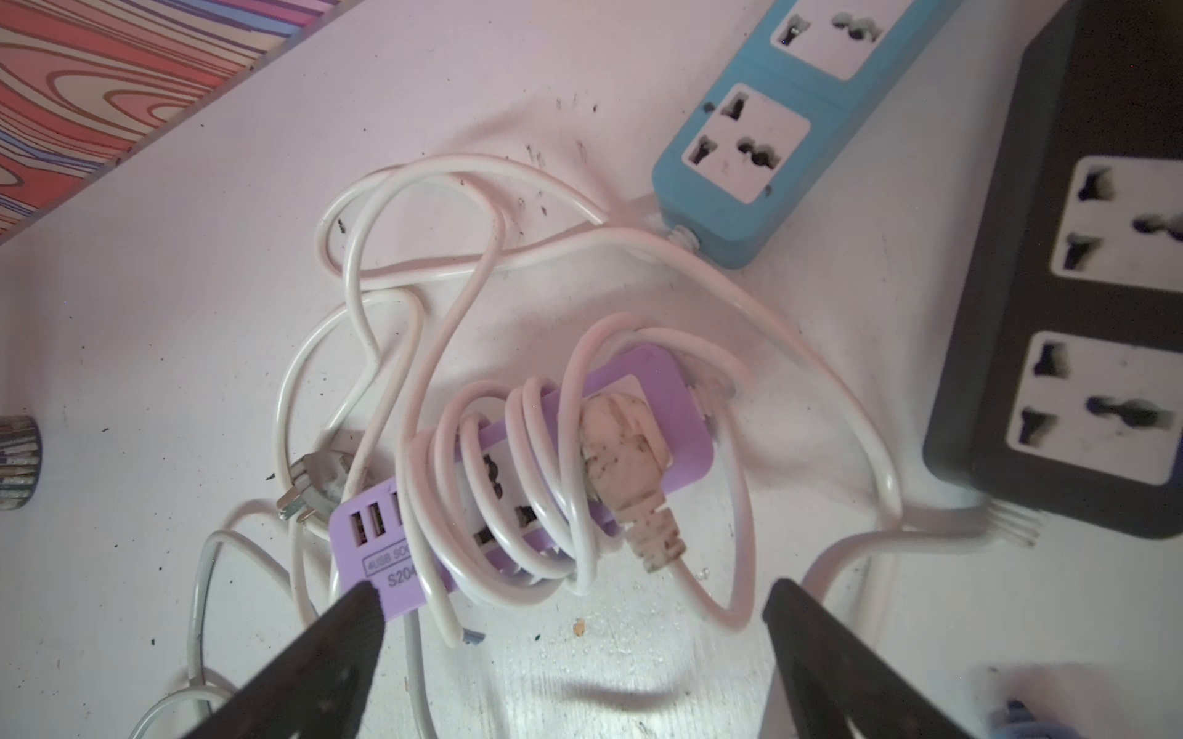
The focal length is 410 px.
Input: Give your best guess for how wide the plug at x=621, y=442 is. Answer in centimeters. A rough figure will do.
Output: 2 cm
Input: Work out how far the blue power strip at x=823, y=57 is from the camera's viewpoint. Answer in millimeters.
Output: 161 mm
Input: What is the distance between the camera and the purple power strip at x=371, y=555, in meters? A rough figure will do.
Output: 0.17 m
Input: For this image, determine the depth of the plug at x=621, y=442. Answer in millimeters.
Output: 125 mm
